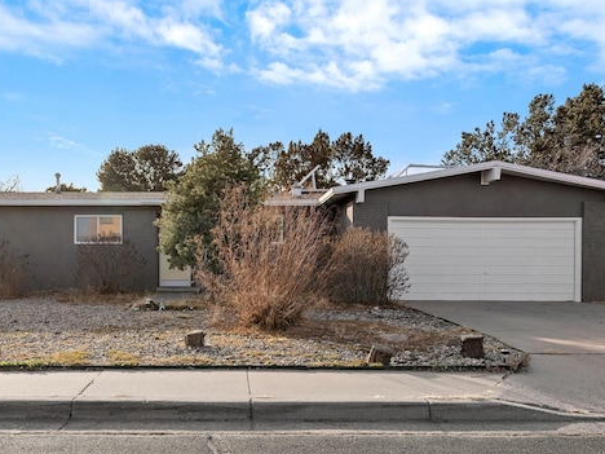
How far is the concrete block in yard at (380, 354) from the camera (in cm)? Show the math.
Endpoints: (367, 353), (392, 358)
True span ~ 31.7 cm
Span in pixels = sqrt((392 - 367)**2 + (358 - 353)**2) = 25 px
Focal length ~ 520 px
Depth = focal length * true span / span in pixels = 520 * 31.7 / 25 = 659.4 cm
